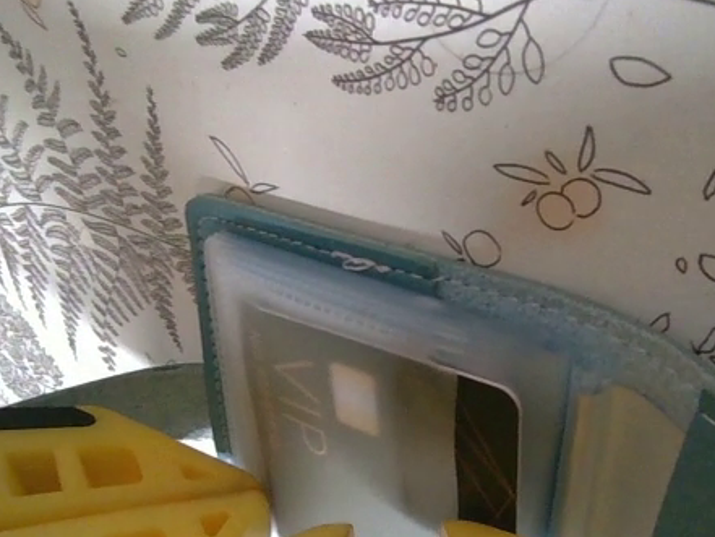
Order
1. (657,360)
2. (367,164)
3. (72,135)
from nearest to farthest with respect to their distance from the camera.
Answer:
(657,360) < (367,164) < (72,135)

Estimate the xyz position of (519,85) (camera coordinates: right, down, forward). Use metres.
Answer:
(0.020, -0.022, 0.077)

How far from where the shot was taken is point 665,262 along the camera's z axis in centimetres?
7.2

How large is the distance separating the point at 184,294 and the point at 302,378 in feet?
0.170

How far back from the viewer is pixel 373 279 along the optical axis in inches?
3.79

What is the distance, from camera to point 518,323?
82 mm

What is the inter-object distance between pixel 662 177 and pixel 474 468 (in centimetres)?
4.5

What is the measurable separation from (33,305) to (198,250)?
0.114m

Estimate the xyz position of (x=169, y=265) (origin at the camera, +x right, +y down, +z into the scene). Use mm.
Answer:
(-42, -1, 146)

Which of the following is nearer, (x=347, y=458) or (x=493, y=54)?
(x=493, y=54)

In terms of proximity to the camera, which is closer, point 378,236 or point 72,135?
point 378,236

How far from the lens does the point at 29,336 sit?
0.225 meters

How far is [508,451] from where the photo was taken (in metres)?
0.083

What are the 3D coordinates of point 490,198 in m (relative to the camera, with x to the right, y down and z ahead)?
(0.018, -0.009, 0.085)

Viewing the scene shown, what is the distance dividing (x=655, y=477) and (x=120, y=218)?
12.8 centimetres

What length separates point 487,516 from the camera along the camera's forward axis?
8.8 cm

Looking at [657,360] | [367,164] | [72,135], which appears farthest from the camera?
[72,135]

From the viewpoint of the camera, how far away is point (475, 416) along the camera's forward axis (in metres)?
0.085

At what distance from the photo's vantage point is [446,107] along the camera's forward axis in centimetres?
8.5

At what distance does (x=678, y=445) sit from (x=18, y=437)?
0.107 m

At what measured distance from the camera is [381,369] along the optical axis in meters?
0.093

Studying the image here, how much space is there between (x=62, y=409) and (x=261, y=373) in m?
0.041
